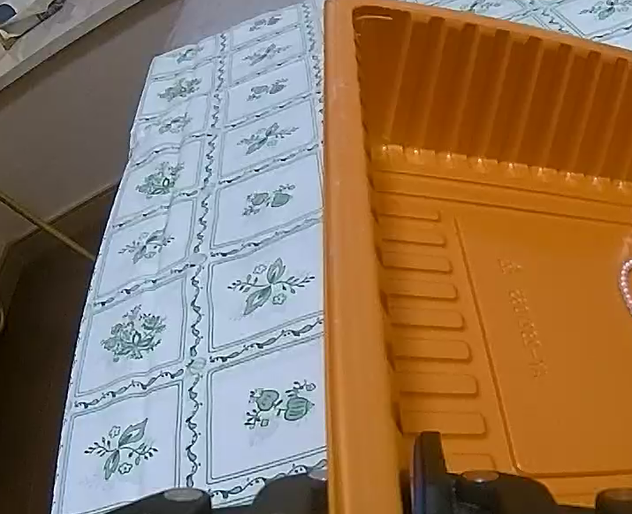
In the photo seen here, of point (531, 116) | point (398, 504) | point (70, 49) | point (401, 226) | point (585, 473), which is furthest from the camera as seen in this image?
point (70, 49)

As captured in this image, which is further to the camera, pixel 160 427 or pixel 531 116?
pixel 160 427

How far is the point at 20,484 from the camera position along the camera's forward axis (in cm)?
116.3

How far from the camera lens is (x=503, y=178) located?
296 mm

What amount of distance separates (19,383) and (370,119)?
1.34 m

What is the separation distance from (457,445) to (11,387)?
1.42 meters

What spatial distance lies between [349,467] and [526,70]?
23.1 centimetres

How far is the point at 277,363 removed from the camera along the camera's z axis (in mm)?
342

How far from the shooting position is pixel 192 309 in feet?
1.31

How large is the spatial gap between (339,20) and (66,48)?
4.507 ft

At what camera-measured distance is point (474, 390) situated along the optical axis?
20.2 cm

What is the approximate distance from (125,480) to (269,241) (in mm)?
172

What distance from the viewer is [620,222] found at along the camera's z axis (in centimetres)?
28.1

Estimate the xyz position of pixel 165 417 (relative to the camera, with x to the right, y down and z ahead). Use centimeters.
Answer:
(-8.4, 8.6, 34.7)

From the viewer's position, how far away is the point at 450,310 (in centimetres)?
22.8

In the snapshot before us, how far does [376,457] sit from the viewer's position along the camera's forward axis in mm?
112

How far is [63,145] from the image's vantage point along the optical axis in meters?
1.56

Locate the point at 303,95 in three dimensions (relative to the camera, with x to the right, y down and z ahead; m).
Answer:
(-0.012, -0.136, 0.544)

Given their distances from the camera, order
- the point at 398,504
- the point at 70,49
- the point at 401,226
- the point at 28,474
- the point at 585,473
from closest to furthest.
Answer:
1. the point at 398,504
2. the point at 585,473
3. the point at 401,226
4. the point at 28,474
5. the point at 70,49

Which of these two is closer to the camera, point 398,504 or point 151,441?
point 398,504

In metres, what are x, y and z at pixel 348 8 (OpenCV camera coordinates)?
(0.011, -0.103, 0.260)

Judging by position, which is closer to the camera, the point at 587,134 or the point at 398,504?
the point at 398,504

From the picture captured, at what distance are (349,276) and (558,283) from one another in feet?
0.44
